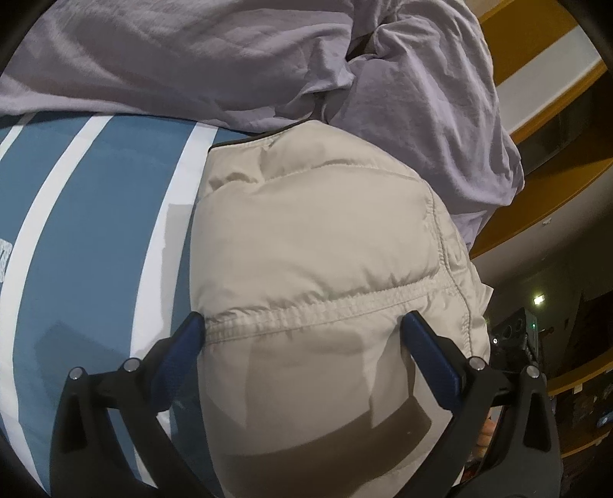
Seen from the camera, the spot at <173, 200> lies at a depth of 174 millimeters.
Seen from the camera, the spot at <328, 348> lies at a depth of 97 millimeters.
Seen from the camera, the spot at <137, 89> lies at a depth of 155 millimeters.
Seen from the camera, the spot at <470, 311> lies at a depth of 127 millimeters.
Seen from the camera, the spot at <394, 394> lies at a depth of 95 millimeters.
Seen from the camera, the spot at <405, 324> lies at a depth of 106 millimeters.
